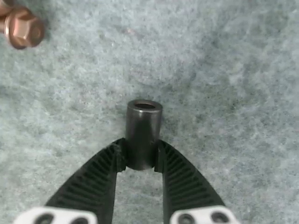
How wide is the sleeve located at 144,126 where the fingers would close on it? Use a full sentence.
The physical width of the sleeve located at 144,126 comes out to 1.8 centimetres.
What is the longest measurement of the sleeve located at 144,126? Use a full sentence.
The estimate for the length of the sleeve located at 144,126 is 3.9 centimetres.
